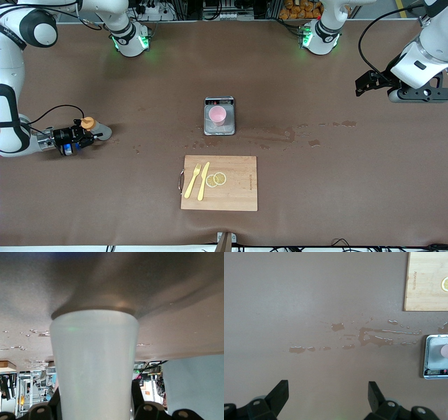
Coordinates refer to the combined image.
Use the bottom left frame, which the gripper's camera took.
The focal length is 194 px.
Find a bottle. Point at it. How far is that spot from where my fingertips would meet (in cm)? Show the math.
Where the fingertips would meet: at (99, 389), depth ≈ 16.4 cm
Bottle: at (93, 364), depth ≈ 11.9 cm
Ahead = object depth - fingertip depth = 11.9 - 16.4 = -4.5 cm
Right of the fingertips ≈ 0.0 cm
Down from the fingertips ≈ -3.2 cm
Total distance = sqrt(ahead^2 + right^2 + down^2) = sqrt((-4.5)^2 + 0.0^2 + (-3.2)^2) = 5.5 cm
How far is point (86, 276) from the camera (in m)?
0.084
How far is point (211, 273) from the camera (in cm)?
9.0
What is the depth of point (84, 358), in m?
0.120
